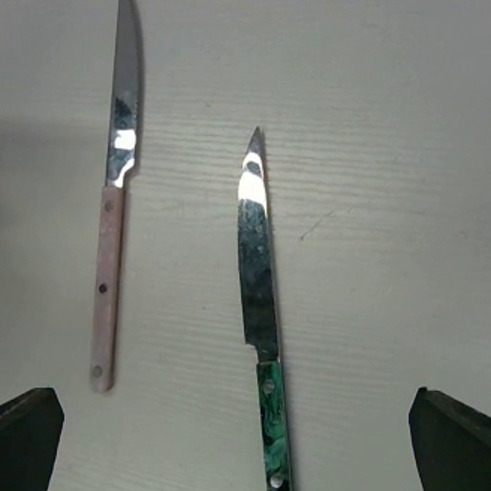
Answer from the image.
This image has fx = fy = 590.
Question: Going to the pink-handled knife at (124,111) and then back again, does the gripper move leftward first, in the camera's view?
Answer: yes

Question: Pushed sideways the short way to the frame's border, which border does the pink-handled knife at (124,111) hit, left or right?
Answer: left

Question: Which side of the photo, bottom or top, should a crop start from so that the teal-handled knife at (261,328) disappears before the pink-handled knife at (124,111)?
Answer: bottom

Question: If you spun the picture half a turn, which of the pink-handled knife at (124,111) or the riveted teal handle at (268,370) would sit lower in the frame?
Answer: the pink-handled knife

